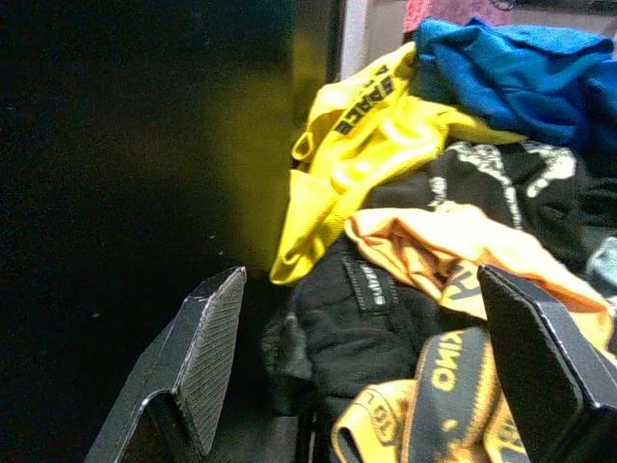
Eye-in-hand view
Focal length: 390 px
The estimated depth of pixel (501,243) from the camera is 23 cm.
The estimated depth of pixel (490,31) from the camera is 31 cm.
The estimated depth of pixel (82,92) from the camera is 13 cm.
The estimated depth of pixel (276,287) from the camera is 33 cm.
The estimated depth of pixel (528,371) from the camera is 8 cm.
The estimated depth of pixel (381,181) from the camera is 29 cm.
